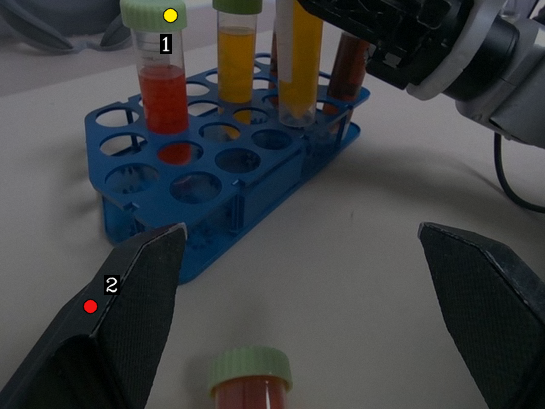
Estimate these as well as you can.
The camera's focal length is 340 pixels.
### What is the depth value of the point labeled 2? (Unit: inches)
2.4 inches

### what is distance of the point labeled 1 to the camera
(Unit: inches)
7.0 inches

